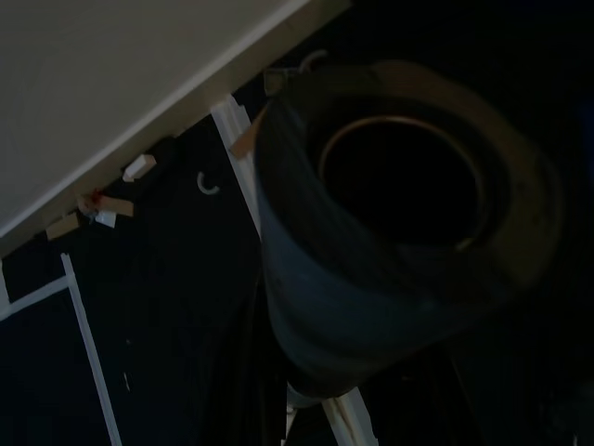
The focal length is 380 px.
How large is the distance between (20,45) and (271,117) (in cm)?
50.9

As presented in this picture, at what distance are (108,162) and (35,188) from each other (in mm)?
151

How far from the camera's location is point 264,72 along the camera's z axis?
573mm

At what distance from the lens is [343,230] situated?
0.05 meters

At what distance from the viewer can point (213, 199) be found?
61.8 centimetres

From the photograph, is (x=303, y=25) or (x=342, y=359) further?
(x=303, y=25)

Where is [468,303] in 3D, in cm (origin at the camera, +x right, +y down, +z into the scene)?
(1.8, 0.9, 4.1)

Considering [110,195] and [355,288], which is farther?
[110,195]

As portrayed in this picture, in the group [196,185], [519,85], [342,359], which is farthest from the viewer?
[196,185]

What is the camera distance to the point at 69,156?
0.63 m

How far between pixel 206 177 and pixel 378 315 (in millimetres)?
603

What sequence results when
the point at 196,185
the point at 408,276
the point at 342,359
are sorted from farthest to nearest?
the point at 196,185, the point at 342,359, the point at 408,276

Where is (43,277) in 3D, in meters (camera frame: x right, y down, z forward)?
(-0.566, 0.121, 0.832)

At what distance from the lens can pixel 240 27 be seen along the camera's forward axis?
50.8 centimetres

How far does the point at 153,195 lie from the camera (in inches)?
26.57

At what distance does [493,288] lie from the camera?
0.137ft

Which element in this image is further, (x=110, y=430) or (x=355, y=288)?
(x=110, y=430)

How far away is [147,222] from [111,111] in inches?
8.11

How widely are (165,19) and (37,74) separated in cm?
17.3

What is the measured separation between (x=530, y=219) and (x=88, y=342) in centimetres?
90.1

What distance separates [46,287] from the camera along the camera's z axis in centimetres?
82.6

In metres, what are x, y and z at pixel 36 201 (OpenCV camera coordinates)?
(-0.506, -0.041, 0.724)

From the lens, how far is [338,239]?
0.171 ft
